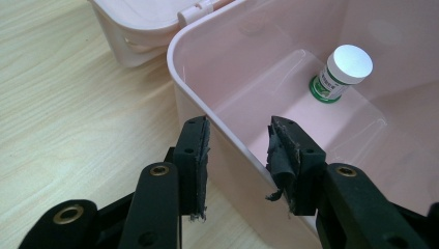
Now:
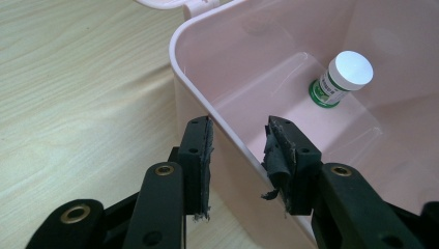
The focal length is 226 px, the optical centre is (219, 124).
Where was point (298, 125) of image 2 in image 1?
[300, 124]
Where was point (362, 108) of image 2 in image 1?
[364, 100]
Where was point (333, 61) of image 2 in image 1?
[332, 56]
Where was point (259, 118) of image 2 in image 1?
[261, 119]
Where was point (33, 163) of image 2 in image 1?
[42, 177]
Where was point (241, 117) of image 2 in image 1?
[244, 118]
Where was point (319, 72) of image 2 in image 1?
[318, 67]
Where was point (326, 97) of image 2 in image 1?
[327, 92]
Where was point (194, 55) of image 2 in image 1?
[193, 60]
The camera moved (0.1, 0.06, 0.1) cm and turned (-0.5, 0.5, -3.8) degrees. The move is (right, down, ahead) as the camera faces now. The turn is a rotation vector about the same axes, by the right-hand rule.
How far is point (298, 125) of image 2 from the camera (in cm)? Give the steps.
Same point in image 1: (300, 124)
Lens distortion: small
Without the rotation = (300, 124) rotated by (0.5, -0.5, 3.8) degrees = (298, 127)
Shift in y = 127 - 125 = 2 px, too small to triangulate
Depth by eye ~ 25.2 cm
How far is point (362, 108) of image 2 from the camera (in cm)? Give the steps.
Same point in image 1: (364, 100)
Lens distortion: small
Without the rotation = (364, 100) rotated by (0.5, -0.5, 3.8) degrees = (363, 108)
Shift in x = 363 - 362 = 1 px, too small to triangulate
Depth by eye ~ 27.0 cm
